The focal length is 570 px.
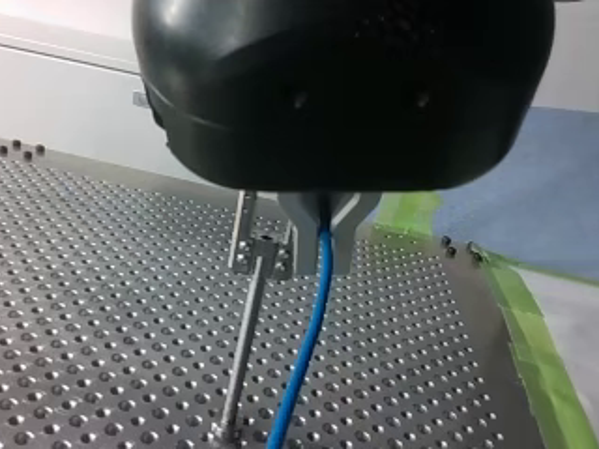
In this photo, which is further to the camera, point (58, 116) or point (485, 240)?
point (58, 116)

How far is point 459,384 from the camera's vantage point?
416 mm

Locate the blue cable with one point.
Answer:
[313, 328]

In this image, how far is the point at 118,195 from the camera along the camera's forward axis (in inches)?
23.85

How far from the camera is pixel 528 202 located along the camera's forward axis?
0.873 meters

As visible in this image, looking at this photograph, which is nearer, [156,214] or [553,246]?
[156,214]

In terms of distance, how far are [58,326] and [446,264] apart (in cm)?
40.3

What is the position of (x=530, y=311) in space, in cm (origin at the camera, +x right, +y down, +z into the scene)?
(22.2, 8.4, 55.4)

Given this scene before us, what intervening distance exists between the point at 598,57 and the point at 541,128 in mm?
298

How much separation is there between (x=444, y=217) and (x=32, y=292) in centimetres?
59.7

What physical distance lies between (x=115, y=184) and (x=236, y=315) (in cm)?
27.5

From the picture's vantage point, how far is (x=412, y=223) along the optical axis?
2.325 ft

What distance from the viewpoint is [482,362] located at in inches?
17.75

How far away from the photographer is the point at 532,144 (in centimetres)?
99.0

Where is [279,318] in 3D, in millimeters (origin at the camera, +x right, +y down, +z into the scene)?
(-16, 75, 446)

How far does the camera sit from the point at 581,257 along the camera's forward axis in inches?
30.75

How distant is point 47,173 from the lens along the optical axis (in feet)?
2.044

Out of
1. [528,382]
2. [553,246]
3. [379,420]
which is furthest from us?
[553,246]
